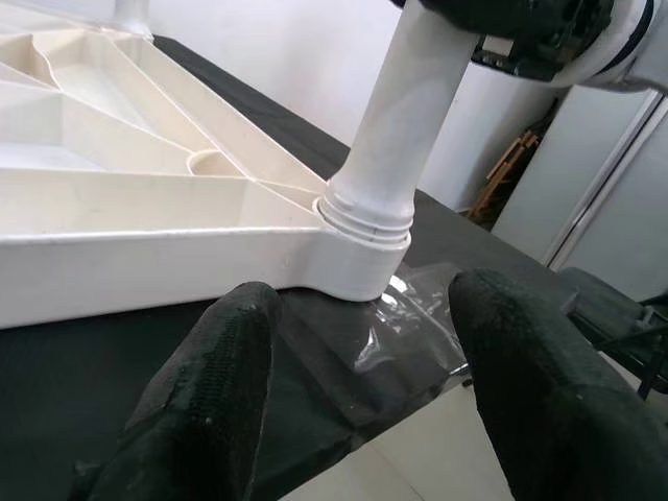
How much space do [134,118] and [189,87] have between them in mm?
81

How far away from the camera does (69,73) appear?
1.222 ft

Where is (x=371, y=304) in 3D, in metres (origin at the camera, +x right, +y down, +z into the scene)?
(0.020, 0.031, 0.243)

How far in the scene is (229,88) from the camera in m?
0.577

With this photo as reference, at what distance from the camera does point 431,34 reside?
183 mm

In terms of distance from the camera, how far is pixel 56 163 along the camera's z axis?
251 mm

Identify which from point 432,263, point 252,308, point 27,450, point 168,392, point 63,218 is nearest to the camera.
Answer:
point 168,392

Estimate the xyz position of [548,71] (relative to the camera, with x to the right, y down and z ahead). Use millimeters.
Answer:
(106, -89, 213)

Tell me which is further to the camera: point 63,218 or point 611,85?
point 611,85

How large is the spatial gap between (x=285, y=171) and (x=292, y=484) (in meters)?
0.187

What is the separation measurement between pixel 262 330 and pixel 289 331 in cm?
12.0

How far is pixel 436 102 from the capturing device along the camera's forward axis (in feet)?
0.642

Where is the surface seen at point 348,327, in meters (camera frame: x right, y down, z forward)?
(0.006, 0.040, 0.219)

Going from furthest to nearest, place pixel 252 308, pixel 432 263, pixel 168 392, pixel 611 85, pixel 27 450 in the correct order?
pixel 432 263
pixel 611 85
pixel 27 450
pixel 252 308
pixel 168 392

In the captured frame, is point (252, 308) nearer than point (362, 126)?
Yes

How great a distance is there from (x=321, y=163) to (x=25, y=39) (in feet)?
0.881

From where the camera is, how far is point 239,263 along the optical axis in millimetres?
193

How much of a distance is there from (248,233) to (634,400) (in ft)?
0.506

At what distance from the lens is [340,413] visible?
169 millimetres

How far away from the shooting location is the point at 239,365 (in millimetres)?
71

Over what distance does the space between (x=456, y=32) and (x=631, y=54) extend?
114 millimetres

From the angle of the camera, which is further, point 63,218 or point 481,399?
point 63,218

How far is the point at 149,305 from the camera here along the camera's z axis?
0.174m
